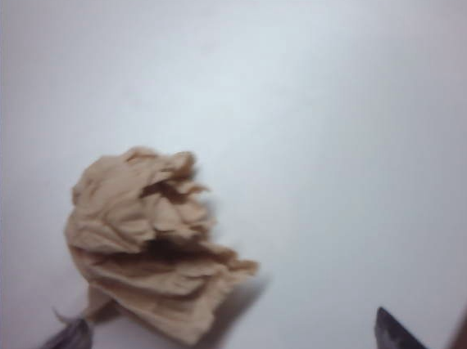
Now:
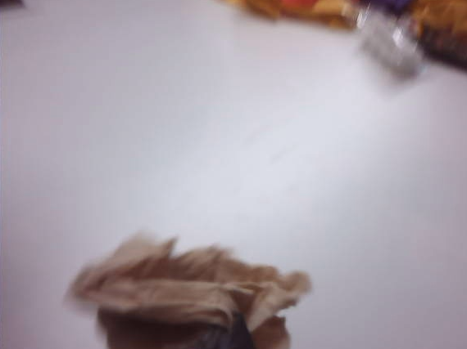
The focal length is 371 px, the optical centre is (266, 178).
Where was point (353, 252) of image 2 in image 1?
[349, 51]
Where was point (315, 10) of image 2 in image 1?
out of view
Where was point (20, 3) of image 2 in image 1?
out of view
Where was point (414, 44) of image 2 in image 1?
out of view
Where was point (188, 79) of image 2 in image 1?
out of view
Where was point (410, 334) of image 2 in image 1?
[409, 134]
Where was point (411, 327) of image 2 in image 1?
[410, 126]
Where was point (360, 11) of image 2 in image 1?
out of view
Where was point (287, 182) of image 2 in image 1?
out of view
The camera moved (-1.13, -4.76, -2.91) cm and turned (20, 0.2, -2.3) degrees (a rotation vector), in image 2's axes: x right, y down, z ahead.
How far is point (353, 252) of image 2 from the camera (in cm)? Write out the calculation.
Match in image 1: (349, 51)
Lens distortion: small
With the camera's turn undone = (349, 51) rotated by (-20, -0.2, 2.3) degrees = (346, 188)
Shift in y = 188 - 252 = -64 px
Pixels from centre = 188 - 178 = 10 px
Depth = (focal length * move down - pixels from centre * move ahead) / shift = (371 * (-4.76) - 10 * (-2.91)) / (-64) = (-1765.96 - (-29.1)) / (-64) = -1736.86 / (-64) = 27.1 cm
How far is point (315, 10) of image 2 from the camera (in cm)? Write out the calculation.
Match in image 1: out of view, so can't triangulate
Depth ~ 51.0 cm
